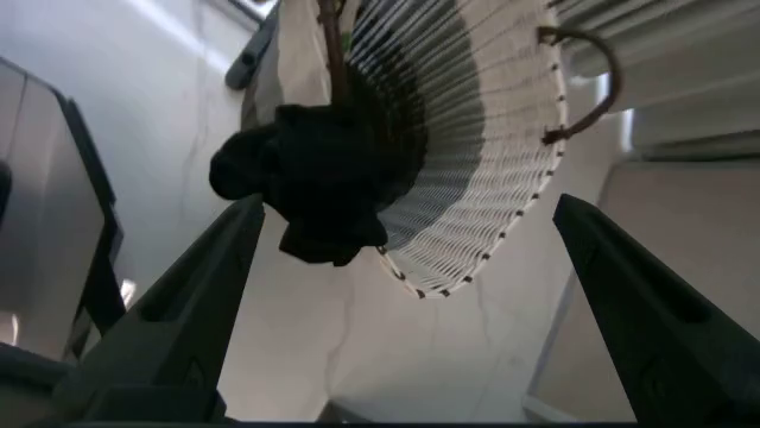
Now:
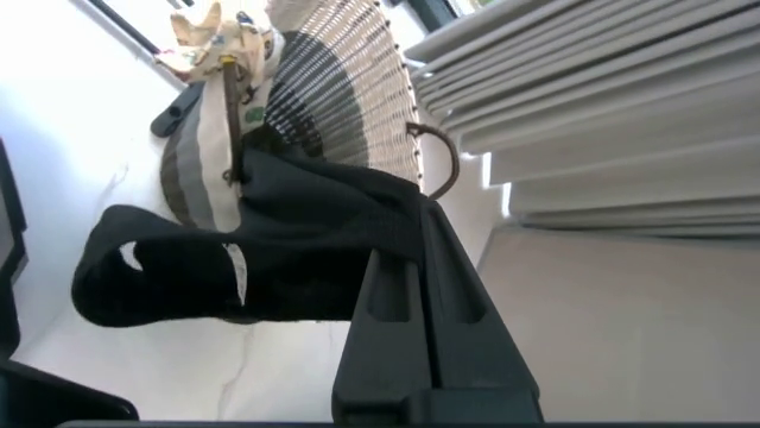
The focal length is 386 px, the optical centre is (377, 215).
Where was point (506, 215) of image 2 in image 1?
[627, 150]
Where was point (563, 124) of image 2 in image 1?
[728, 16]
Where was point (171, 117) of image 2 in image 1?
[245, 65]
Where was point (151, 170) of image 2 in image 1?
[231, 131]
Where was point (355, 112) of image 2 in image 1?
[460, 28]
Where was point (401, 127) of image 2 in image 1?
[530, 36]
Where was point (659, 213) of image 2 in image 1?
out of view
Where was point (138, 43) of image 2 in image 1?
out of view
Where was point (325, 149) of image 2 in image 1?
[420, 83]
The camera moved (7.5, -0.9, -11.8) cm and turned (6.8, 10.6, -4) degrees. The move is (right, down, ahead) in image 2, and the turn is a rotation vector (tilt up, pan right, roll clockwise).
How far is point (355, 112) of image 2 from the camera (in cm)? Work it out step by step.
In image 1: (460, 28)
Lens distortion: small
Corrected for the turn = (460, 28) rotated by (-6.8, -10.6, 4) degrees = (396, 89)
Parallax in x = 396 − 355 = 41 px
Pixels from centre = 396 − 377 = 19 px
Depth = (focal length × move right − pixels from centre × move ahead) ÷ parallax = (386 × 7.5 − 19 × (-11.8)) ÷ 41 = (2895 − (-224.2)) ÷ 41 = 3119.2 ÷ 41 = 76.1 cm
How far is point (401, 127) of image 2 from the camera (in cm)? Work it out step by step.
In image 1: (530, 36)
Lens distortion: small
Corrected for the turn = (530, 36) rotated by (-6.8, -10.6, 4) degrees = (457, 104)
Parallax in x = 457 − 401 = 56 px
Pixels from centre = 457 − 377 = 80 px
Depth = (focal length × move right − pixels from centre × move ahead) ÷ parallax = (386 × 7.5 − 80 × (-11.8)) ÷ 56 = (2895 − (-944)) ÷ 56 = 3839 ÷ 56 = 68.6 cm
